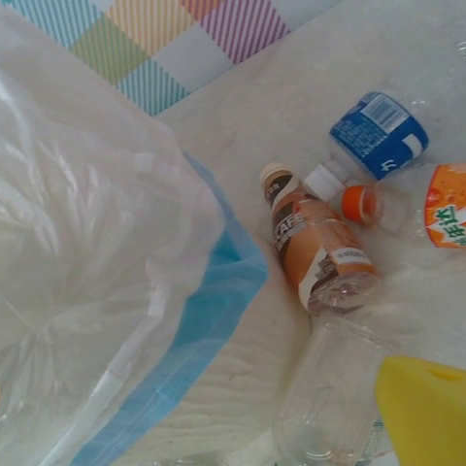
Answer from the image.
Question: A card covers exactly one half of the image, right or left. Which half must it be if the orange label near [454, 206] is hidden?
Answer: Right.

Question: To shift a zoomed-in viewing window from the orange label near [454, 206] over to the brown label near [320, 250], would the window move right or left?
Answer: Left.

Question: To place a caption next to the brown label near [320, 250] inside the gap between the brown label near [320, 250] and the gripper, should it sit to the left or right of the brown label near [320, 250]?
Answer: Left.

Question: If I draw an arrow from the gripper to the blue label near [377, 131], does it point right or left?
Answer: Right.

